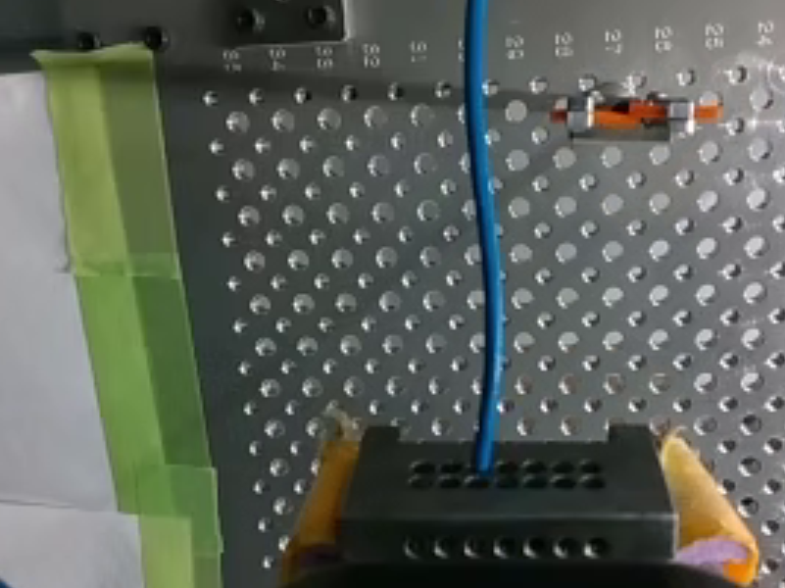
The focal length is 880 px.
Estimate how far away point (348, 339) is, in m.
0.406
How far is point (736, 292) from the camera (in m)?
0.382
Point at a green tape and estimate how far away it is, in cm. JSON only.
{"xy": [101, 83], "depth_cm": 38.2}
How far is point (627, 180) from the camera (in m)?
0.374
